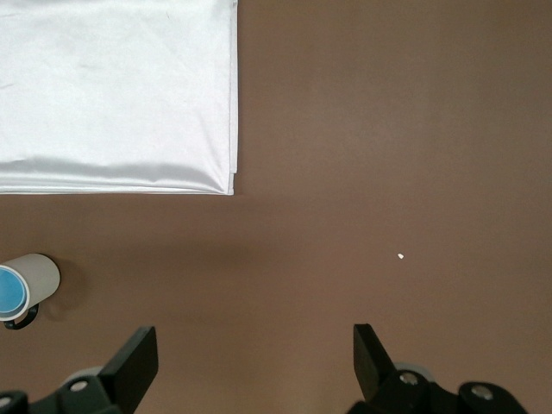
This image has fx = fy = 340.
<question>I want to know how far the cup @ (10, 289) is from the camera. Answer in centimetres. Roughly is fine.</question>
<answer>I'd say 53 cm.</answer>
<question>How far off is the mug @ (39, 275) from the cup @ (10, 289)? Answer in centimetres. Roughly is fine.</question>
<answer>That's roughly 4 cm.</answer>
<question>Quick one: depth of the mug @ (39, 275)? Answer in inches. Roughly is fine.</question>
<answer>It's 22 in away.</answer>
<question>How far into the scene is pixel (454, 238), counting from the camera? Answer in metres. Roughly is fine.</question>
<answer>Estimated at 0.59 m.</answer>
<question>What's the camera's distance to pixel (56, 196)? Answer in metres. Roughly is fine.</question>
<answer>Somewhere near 0.60 m.</answer>
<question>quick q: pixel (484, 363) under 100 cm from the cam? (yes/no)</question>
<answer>yes</answer>
